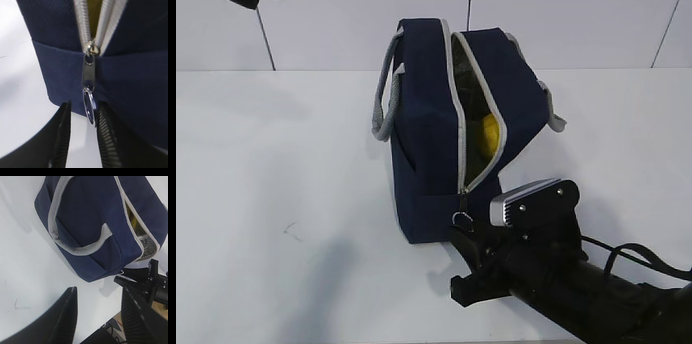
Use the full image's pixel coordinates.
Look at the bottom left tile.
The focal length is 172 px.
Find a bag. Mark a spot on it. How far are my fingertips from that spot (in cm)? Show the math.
Where the fingertips would meet: at (100, 299), depth ≈ 12.0 cm
Bag: at (90, 221), depth ≈ 27.8 cm
Forward = object depth - fingertip depth = 27.8 - 12.0 = 15.8 cm
Right of the fingertips ≈ -1.4 cm
Down from the fingertips ≈ -8.5 cm
Distance = √(forward² + right² + down²) = √(15.8² + (-1.4)² + (-8.5)²) = 18.0 cm
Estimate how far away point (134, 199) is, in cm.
34.4
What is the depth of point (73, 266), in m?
0.404
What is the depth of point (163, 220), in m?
0.335
